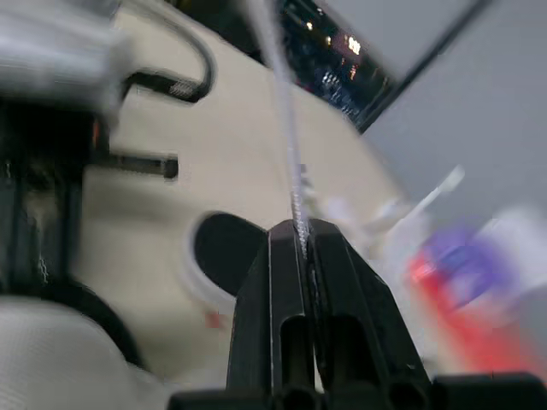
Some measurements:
Q1. Quick one: depth of the surface at (99, 395)? Answer in a sentence.
A1. The depth is 13.0 cm.

Q2. Let me know the depth of the surface at (339, 272). Answer in a sentence.
A2. The surface at (339, 272) sits about 6.9 cm away.

Q3. How far off is the surface at (426, 305) from whoever took this picture? Tell me briefly.
A3. Close to 44.5 cm.

Q4. Compute the depth of the surface at (295, 173) in camera coordinates. Answer in a sentence.
A4. The depth is 8.6 cm.

Q5. Verify: the surface at (321, 336) has smaller depth from the camera than the surface at (116, 65). True or false?
A5. true

Q6. What is the distance between the camera and the surface at (315, 233)? Answer in a sentence.
A6. The surface at (315, 233) sits about 7.9 cm away.

